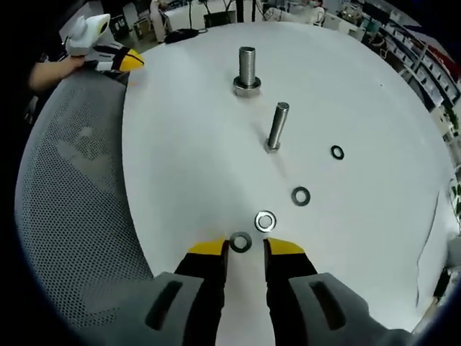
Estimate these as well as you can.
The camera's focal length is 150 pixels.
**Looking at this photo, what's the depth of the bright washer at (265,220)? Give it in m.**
0.130

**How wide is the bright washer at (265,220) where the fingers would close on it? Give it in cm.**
2.0

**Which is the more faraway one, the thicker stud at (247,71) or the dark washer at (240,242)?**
thicker stud

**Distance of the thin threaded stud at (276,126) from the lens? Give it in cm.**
11.9

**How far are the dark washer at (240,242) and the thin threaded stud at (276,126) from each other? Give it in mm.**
104

